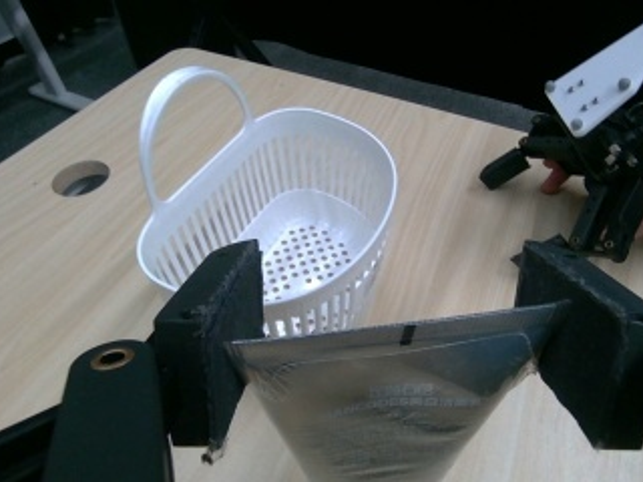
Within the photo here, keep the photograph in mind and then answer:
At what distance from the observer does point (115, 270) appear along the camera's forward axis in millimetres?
345

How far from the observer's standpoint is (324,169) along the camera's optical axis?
0.328 m

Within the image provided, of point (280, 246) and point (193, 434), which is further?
point (280, 246)

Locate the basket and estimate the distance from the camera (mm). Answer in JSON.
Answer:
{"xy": [272, 231], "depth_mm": 350}

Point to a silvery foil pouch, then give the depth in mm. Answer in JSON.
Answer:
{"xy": [392, 396], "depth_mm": 74}

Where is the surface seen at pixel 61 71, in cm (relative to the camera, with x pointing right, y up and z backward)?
(-107.3, 70.4, -187.6)

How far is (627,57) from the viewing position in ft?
0.835

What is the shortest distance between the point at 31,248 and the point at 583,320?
1.311 feet

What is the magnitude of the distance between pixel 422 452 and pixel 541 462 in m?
0.208

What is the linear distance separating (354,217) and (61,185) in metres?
0.285

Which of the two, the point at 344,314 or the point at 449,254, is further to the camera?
the point at 449,254

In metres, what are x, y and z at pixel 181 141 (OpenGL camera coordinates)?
(-0.139, 0.100, -0.449)

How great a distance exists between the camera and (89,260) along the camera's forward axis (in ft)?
1.153

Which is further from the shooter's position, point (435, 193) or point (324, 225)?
point (435, 193)

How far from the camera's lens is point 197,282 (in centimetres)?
8.2

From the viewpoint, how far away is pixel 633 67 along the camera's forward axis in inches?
9.82

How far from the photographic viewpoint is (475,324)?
2.55 inches

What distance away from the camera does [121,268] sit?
34.6cm

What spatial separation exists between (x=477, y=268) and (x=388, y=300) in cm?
7.8
